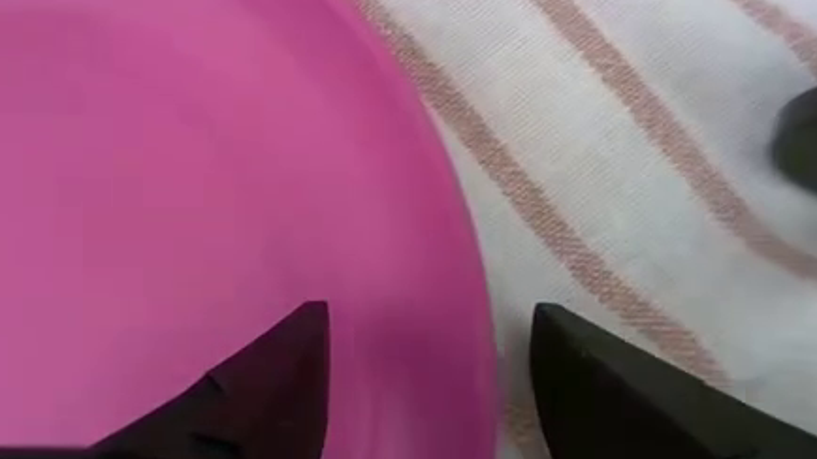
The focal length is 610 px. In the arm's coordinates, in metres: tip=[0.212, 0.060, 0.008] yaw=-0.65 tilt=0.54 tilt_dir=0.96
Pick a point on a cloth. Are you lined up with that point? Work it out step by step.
Cloth: at (610, 19)
Spot straight below the gripper: (415, 326)
Gap right in the picture: about 0.042 m
Gap up in the picture: about 0.063 m
Picture right, in the arm's axes = (cos(yaw), sin(yaw)) = (cos(-0.65), sin(-0.65)) = (0.796, -0.605)
Picture up, in the arm's axes = (-sin(yaw), cos(yaw)) = (0.605, 0.796)
Move = gap right * picture right + gap up * picture up = 0.042 * (0.796, -0.605) + 0.063 * (0.605, 0.796) = (0.072, 0.025) m
New position = tip + move = (0.212, 0.060) + (0.072, 0.025) = (0.284, 0.085) m
Length of the move = sqrt(0.072^2 + 0.025^2) = 0.076 m
Lined up (within 0.02 m)? 0.076 >= 0.02, so no
